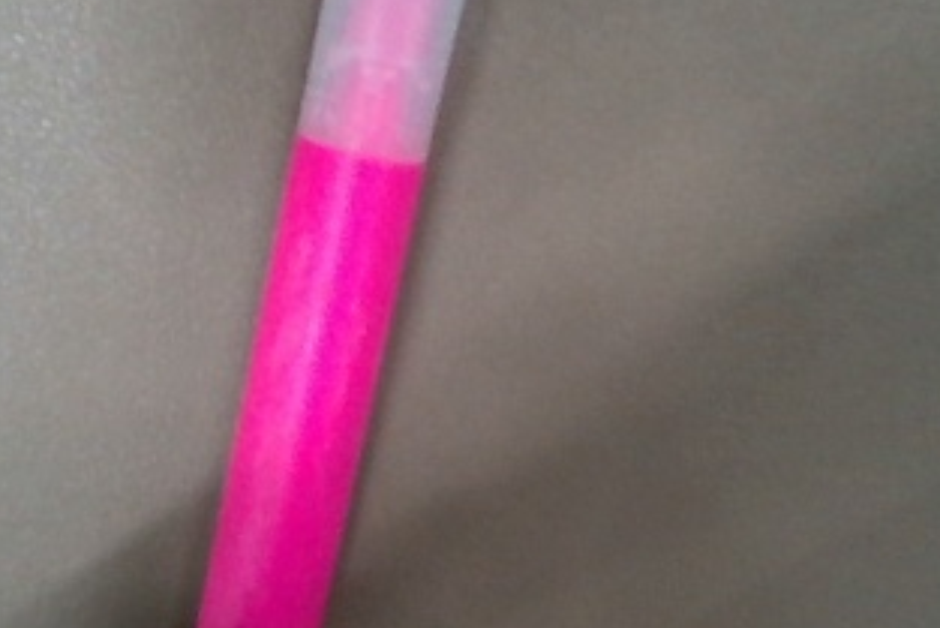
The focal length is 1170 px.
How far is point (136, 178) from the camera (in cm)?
14.2
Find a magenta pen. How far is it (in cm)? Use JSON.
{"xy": [310, 440], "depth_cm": 14.0}
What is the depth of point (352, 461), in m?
0.14
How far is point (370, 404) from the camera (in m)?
0.15
